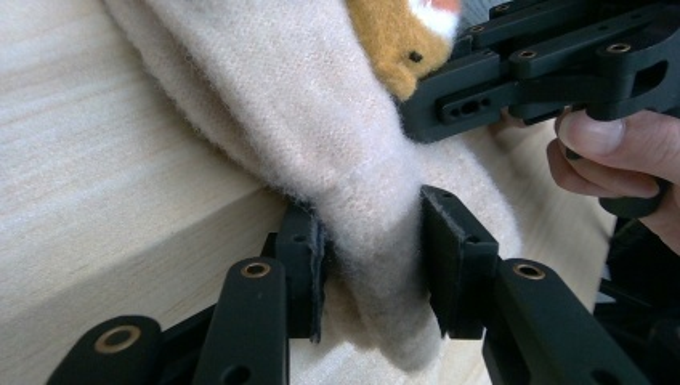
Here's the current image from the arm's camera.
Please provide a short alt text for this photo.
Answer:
Black gripper jaws hold a fuzzy, pale fabric item while a hand operates another black device nearby.
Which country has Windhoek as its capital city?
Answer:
Namibia
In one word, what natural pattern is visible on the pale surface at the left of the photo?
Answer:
Grain
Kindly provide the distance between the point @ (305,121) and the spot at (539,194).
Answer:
17.5cm.
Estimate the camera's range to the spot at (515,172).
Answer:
20.2cm.
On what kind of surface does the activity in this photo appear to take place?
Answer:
A light wooden surface
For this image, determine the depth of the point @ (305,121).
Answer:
9.6cm.
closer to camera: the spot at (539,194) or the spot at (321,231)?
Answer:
The spot at (321,231).
